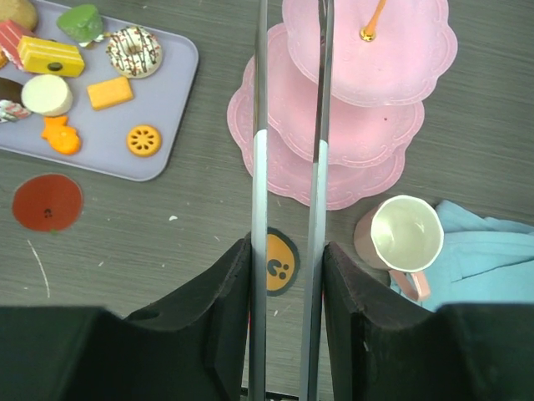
If the orange fish-shaped cookie gets towed away from the middle of the image, which side goes last, right or left?
=> right
A hand reaching in from which edge of the photo is less likely to knock the orange fish-shaped cookie, right or left?
=> right
